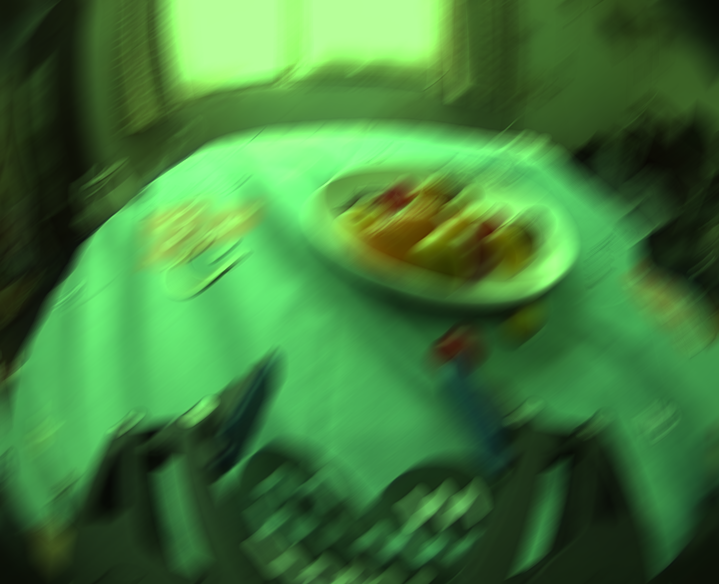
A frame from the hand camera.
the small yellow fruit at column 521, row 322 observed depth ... 7 inches
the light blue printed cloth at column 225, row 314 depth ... 7 inches
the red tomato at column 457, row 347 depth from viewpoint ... 6 inches
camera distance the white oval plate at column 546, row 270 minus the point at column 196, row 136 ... -25 inches
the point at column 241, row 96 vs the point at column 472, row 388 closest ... the point at column 472, row 388
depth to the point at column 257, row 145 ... 20 inches
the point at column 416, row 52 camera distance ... 30 inches
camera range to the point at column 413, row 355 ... 6 inches
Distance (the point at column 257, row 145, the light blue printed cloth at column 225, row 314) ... 19 inches
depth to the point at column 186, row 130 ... 31 inches
